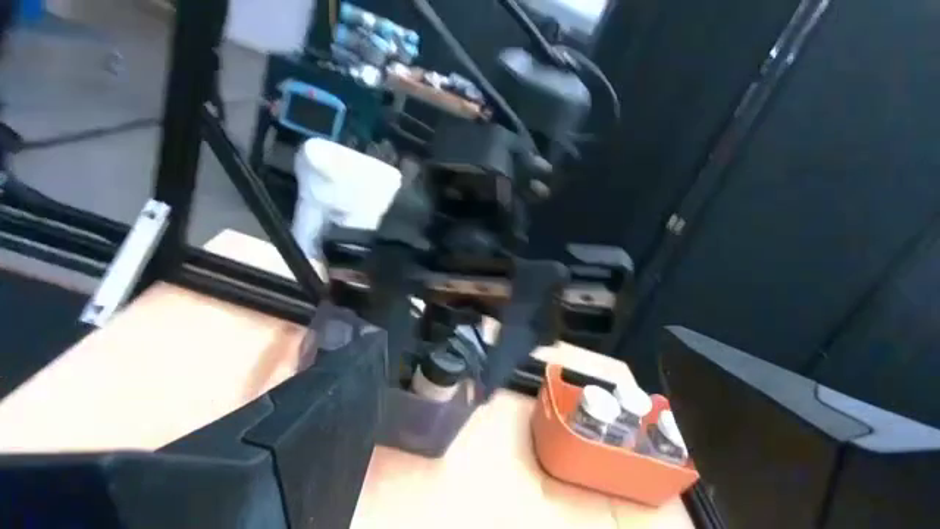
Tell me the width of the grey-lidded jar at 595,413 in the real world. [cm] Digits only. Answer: 4
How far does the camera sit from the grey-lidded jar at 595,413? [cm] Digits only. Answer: 54
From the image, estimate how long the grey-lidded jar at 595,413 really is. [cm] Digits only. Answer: 6
